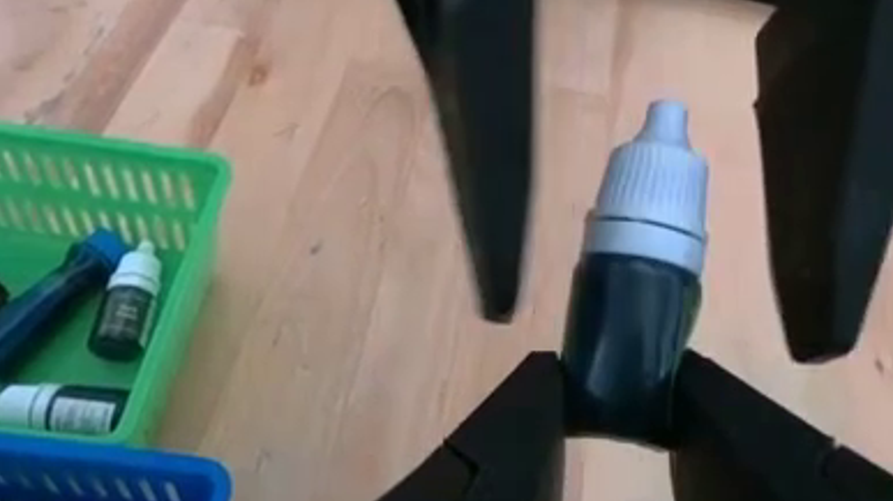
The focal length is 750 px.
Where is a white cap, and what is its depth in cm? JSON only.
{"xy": [644, 222], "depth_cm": 9.9}
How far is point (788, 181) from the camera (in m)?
0.108
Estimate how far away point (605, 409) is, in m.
0.091
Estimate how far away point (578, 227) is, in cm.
35.2
